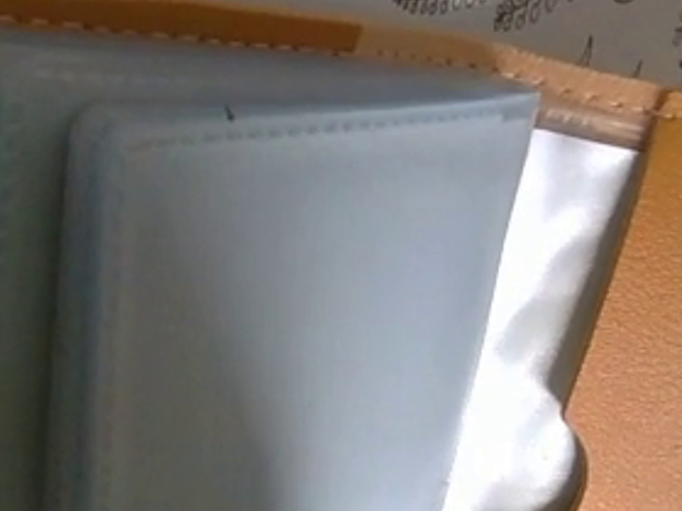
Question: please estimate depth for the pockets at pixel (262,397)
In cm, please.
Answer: The distance from the camera to the pockets at pixel (262,397) is 8.7 cm.

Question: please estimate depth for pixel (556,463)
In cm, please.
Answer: The distance from the camera to pixel (556,463) is 13.2 cm.

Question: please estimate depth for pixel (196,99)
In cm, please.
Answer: The distance from the camera to pixel (196,99) is 7.6 cm.

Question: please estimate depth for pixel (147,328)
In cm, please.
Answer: The distance from the camera to pixel (147,328) is 7.4 cm.

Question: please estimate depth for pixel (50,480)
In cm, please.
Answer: The distance from the camera to pixel (50,480) is 7.7 cm.

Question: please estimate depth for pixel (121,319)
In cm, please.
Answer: The distance from the camera to pixel (121,319) is 7.2 cm.

